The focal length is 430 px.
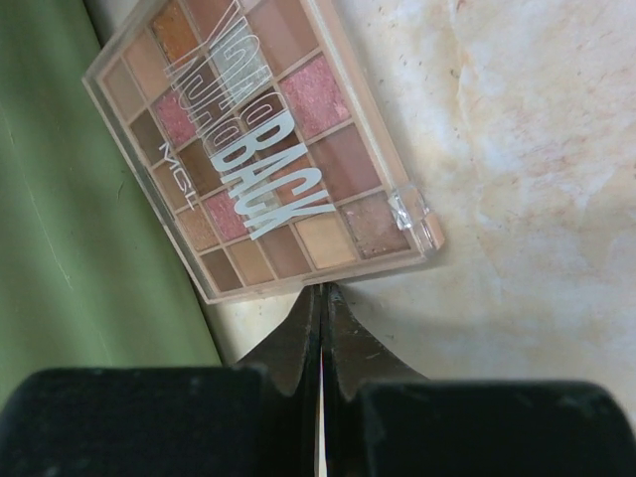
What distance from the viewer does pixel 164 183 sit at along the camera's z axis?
16.6cm

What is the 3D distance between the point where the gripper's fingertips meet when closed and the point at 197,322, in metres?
0.065

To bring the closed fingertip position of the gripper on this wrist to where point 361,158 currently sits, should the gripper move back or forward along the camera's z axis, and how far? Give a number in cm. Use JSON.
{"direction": "back", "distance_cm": 2.9}

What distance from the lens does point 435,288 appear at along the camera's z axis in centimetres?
12.7

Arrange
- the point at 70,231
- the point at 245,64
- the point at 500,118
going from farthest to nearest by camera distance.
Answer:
the point at 70,231
the point at 245,64
the point at 500,118

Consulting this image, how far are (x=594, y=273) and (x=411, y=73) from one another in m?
0.068

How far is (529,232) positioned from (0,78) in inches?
6.75

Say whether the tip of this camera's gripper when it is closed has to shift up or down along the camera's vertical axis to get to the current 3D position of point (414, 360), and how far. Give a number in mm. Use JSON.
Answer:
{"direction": "down", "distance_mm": 20}

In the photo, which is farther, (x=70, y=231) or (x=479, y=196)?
(x=70, y=231)

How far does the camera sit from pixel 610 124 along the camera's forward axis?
0.300ft

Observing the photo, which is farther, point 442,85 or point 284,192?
point 284,192

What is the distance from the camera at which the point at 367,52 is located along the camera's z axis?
0.121 metres

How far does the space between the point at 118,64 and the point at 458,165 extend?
0.414 ft

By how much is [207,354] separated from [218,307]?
2.1 cm

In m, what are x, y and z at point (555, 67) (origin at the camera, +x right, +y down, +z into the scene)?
(0.053, -0.038, 0.095)

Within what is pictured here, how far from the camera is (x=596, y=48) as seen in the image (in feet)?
0.293

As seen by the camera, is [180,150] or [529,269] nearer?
[529,269]

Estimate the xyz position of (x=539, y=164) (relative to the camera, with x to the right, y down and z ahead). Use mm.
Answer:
(53, -18, 102)

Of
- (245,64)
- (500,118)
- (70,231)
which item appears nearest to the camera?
(500,118)

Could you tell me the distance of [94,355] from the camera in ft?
0.475

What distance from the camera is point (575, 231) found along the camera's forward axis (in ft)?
0.331

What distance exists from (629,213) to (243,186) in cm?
10.8

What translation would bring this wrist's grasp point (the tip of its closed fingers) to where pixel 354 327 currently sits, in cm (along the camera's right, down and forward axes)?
(0.7, 0.2, -4.8)

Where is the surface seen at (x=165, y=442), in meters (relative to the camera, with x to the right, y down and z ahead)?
(-0.011, 0.015, 0.031)

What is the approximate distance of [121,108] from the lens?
0.543 feet

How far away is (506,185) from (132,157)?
13.9 cm

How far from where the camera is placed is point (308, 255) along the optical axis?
0.467ft
